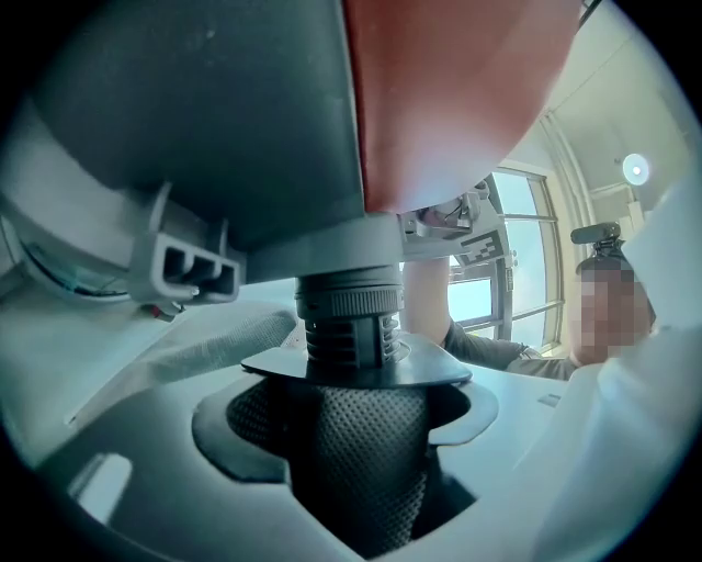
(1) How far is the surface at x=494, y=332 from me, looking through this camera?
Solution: Roughly 2.10 meters.
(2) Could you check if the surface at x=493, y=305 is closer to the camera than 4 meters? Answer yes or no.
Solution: Yes.
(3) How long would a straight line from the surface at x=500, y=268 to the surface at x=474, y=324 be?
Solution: Estimated: 0.96 meters.
